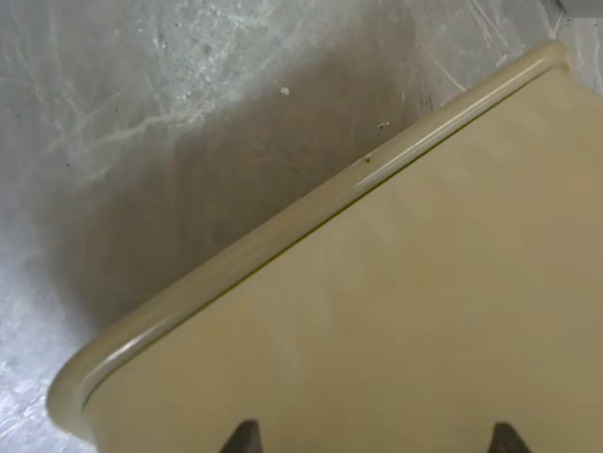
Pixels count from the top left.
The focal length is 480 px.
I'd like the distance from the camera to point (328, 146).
around 20.4 cm
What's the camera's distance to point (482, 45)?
around 24.0 cm
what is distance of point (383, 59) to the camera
around 20.8 cm
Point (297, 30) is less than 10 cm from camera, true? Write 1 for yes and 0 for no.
0
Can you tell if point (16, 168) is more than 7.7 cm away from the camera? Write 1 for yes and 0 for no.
1
